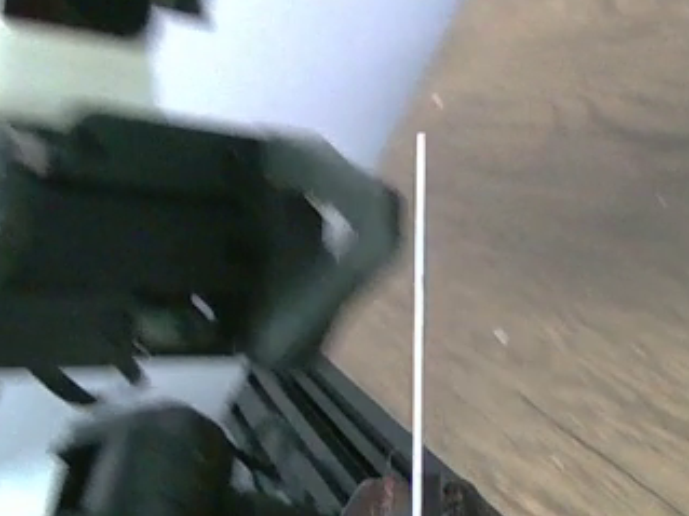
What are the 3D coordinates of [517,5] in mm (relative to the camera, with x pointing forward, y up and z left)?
(580, 178, -122)

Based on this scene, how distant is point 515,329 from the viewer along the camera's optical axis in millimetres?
411

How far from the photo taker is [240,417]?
699 mm

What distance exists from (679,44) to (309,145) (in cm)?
26.6

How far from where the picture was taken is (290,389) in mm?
637

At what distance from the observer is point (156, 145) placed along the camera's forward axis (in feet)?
0.732

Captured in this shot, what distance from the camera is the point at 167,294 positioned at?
0.230 metres

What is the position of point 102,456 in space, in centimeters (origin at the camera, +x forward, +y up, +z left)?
(39.2, -9.0, 10.9)

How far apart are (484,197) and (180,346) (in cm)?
29.7

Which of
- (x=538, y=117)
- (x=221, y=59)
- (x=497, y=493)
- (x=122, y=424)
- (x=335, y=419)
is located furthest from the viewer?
(x=221, y=59)

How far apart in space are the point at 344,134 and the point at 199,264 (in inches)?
20.26

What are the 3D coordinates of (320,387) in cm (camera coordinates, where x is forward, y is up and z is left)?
(59.0, -8.9, 1.6)

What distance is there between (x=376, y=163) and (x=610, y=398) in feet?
1.462

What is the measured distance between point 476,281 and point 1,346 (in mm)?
304

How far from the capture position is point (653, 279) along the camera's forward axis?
34.0cm

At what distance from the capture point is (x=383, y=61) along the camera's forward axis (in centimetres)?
73.3

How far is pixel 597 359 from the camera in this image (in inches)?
13.75

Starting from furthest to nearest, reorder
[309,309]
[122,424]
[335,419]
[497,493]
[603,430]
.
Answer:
[335,419], [122,424], [497,493], [603,430], [309,309]

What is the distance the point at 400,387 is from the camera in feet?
1.601

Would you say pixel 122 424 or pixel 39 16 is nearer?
pixel 39 16

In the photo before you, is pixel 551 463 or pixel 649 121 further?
pixel 649 121

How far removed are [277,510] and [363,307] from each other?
185mm
